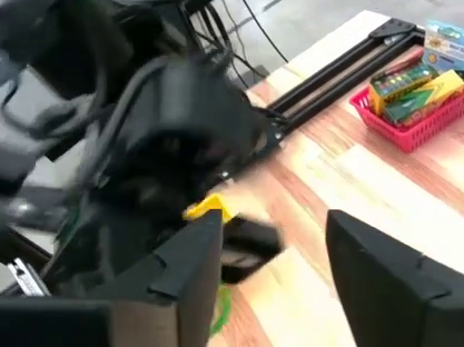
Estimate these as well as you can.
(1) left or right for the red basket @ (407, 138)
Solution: right
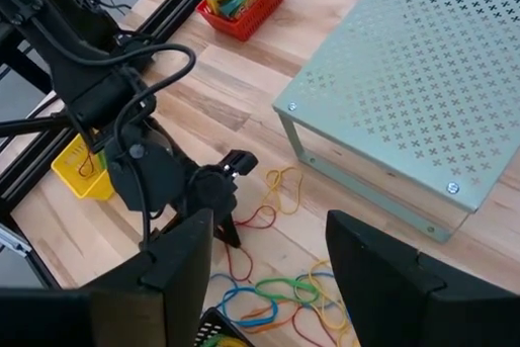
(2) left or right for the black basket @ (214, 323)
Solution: left
